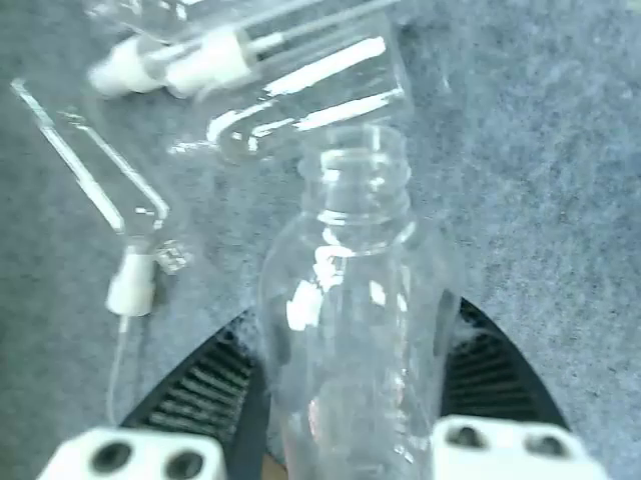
> How much distance separates the camera from the spot at (403,94) in metres?
Around 0.199 metres.
> Check whether the distance from the camera to the spot at (90,181) is below 0.4 metres.
Yes.
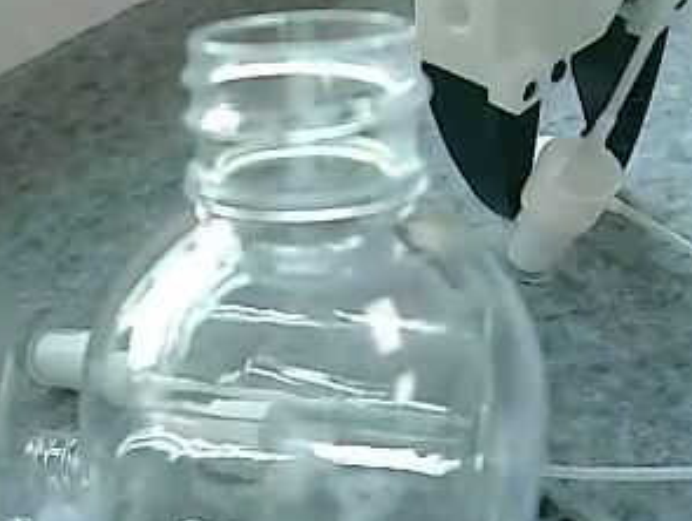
> How much distance separates the camera from the spot at (482,210) in metres?
Around 0.349 metres.
> Check whether the distance from the camera to the spot at (163,52) is below 0.3 metres.
No.
